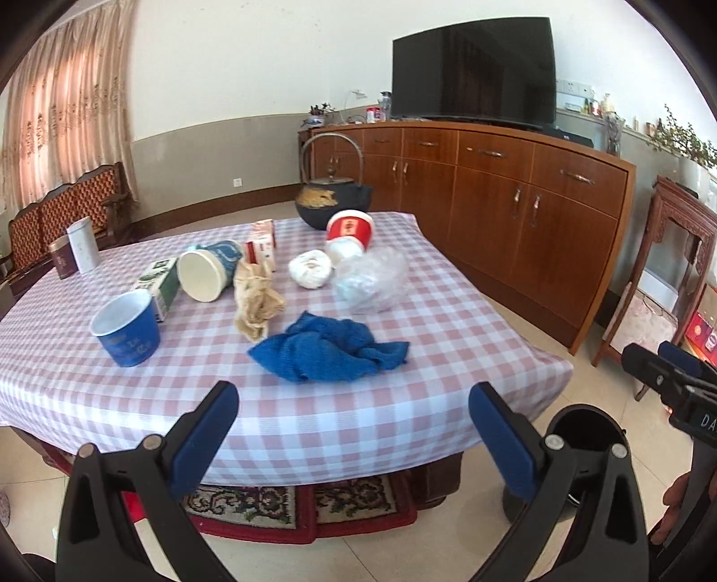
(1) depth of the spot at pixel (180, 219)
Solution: Its depth is about 2.25 m.
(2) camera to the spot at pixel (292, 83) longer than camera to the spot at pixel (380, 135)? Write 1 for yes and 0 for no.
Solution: 1
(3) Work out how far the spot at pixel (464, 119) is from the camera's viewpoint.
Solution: It's roughly 1.17 m from the lens.
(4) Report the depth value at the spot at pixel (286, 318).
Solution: I'd say 0.29 m.
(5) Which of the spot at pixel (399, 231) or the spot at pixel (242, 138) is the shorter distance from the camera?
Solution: The spot at pixel (399, 231) is closer.
